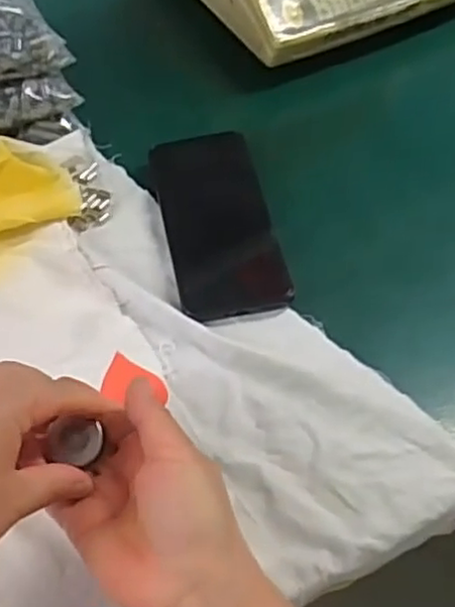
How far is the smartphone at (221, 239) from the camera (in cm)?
49.5
